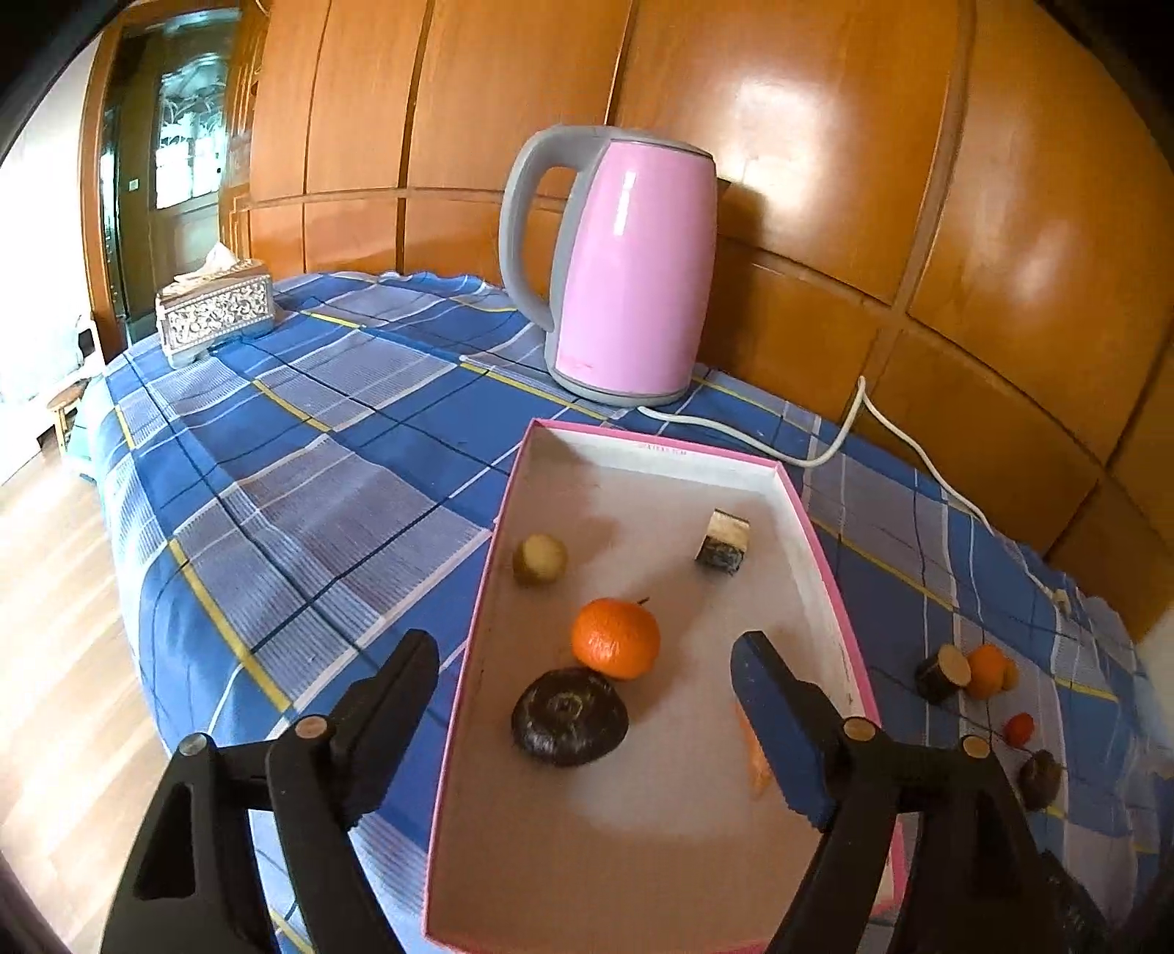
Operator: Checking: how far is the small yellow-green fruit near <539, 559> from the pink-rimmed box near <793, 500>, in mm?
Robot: approx. 179mm
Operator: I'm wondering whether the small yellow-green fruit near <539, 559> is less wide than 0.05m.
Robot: yep
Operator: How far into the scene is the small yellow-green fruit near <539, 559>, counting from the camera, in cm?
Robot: approx. 22.1cm
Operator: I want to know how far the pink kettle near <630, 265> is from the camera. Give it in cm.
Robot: approx. 31.5cm
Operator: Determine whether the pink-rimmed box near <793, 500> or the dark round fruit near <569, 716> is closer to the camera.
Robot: the dark round fruit
